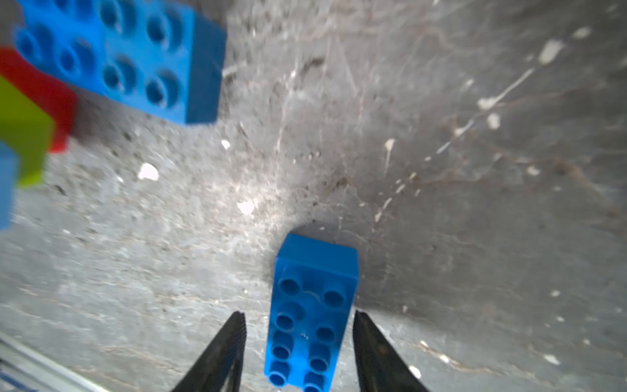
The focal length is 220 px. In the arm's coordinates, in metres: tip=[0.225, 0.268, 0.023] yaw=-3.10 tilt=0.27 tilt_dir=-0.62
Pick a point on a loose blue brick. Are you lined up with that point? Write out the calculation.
Loose blue brick: at (313, 305)
Spot straight below the gripper: (304, 321)
Offset right in the image ≈ 0.006 m
Offset up in the image ≈ 0.016 m
Image right, in the arm's axes = (cos(yaw), sin(yaw)) = (cos(-3.10), sin(-3.10)) = (-0.999, -0.042)
Image up, in the arm's axes = (-sin(yaw), cos(yaw)) = (0.042, -0.999)
Move = offset right * image right + offset up * image up = 0.006 * (-0.999, -0.042) + 0.016 * (0.042, -0.999) = (-0.005, -0.016) m
New position = tip + move = (0.225, 0.268) + (-0.005, -0.016) = (0.220, 0.252) m
Length of the move = sqrt((-0.005)^2 + (-0.016)^2) = 0.017 m
Lined up (within 0.02 m)? 0.017 < 0.02, so yes
